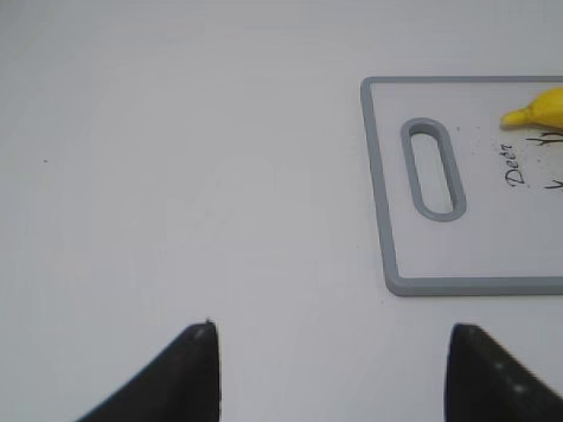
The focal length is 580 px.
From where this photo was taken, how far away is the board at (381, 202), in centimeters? Somewhere near 43.8cm.
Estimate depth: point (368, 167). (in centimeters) 46.7cm, roughly.
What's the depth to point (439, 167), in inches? Roughly 18.2in.
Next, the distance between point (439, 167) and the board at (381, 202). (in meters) Best guess: 0.063m.
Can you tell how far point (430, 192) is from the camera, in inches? Looks like 17.5in.
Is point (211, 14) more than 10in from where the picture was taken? yes
